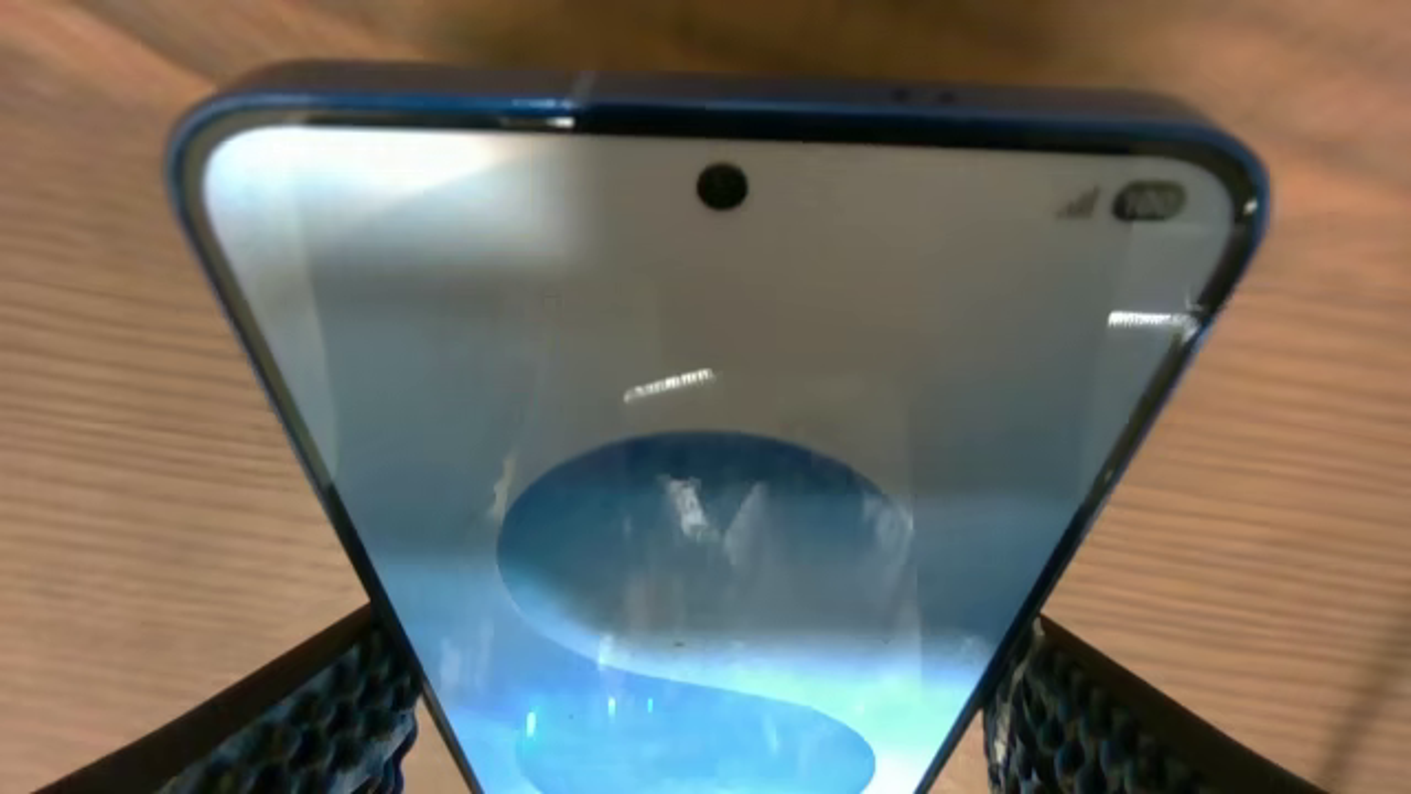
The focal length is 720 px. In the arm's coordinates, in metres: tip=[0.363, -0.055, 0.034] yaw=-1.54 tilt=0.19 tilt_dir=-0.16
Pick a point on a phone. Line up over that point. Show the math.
Phone: at (722, 345)
Spot straight below the gripper: (704, 651)
Offset right in the picture ≈ 0.000 m
Offset up in the picture ≈ 0.046 m
Picture right, in the arm's axes = (cos(yaw), sin(yaw)) = (cos(-1.54), sin(-1.54)) = (0.031, -1.000)
Picture up, in the arm's axes = (-sin(yaw), cos(yaw)) = (1.000, 0.031)
Move = offset right × picture right + offset up × picture up = 0.000 × (0.031, -1.000) + 0.046 × (1.000, 0.031) = (0.046, 0.001) m
Target = tip + move = (0.363, -0.055) + (0.046, 0.001) = (0.409, -0.054) m
Distance to move = √(0.046² + 0.001²) = 0.046 m
Lined up already (within 0.02 m)? 0.046 ≥ 0.02, so no
